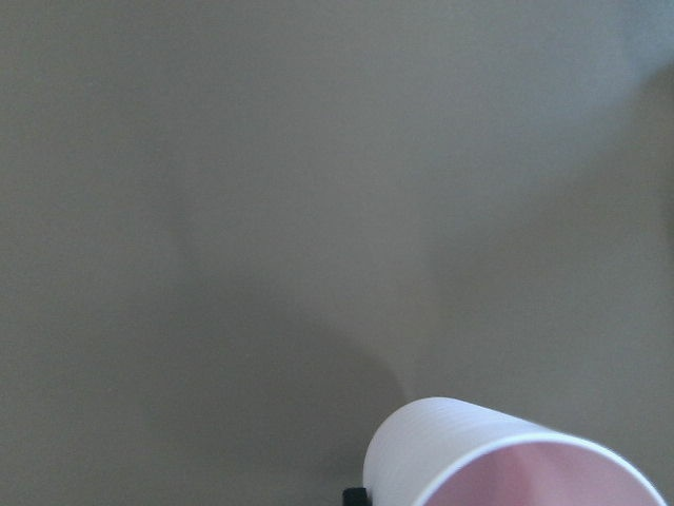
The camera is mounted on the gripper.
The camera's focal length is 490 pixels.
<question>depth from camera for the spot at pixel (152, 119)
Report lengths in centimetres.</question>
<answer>About 22.0 cm</answer>
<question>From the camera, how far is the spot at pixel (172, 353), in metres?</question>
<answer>About 0.215 m</answer>
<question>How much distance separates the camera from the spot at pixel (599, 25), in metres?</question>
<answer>About 0.253 m</answer>
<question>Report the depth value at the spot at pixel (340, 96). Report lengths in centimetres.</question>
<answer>About 23.2 cm</answer>
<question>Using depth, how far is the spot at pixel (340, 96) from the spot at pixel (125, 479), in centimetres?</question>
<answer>About 19.6 cm</answer>
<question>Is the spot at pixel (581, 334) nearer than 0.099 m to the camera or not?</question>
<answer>No</answer>
